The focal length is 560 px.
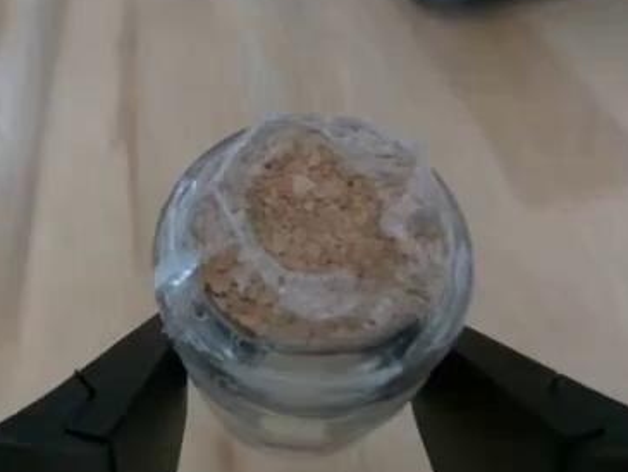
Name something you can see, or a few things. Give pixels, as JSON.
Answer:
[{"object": "small glass jar", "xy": [310, 273]}]

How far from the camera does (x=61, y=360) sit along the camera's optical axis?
187mm

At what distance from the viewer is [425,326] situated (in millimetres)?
68

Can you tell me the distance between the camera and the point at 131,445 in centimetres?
6.5

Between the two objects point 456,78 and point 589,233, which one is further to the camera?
point 456,78

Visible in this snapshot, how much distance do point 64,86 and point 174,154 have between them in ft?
0.32

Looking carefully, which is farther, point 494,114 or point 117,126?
point 117,126

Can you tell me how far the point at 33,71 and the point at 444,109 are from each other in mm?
231

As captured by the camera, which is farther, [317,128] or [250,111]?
[250,111]

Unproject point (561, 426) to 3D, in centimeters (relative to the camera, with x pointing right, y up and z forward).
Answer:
(2.7, -2.1, 6.6)

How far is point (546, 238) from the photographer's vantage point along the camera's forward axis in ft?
0.65

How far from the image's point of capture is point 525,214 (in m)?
0.20

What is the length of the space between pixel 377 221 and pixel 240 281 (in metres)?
0.02

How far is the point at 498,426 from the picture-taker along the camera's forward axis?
0.249 ft

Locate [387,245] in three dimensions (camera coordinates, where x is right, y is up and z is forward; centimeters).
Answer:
(0.9, -0.1, 7.2)

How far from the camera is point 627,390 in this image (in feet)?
0.54

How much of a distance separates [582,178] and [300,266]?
175 millimetres

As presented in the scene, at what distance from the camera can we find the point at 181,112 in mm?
264
